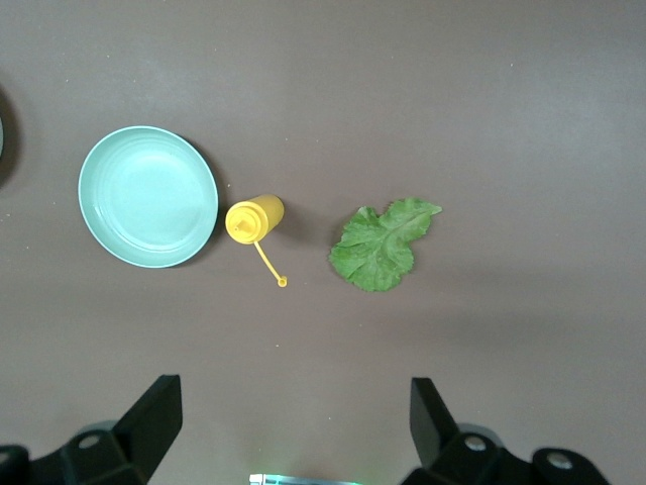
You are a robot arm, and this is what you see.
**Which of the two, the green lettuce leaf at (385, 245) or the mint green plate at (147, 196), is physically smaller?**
The green lettuce leaf.

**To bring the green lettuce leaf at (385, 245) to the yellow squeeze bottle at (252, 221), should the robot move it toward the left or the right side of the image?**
Left.

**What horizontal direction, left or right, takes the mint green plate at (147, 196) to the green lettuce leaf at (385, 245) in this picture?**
Right.

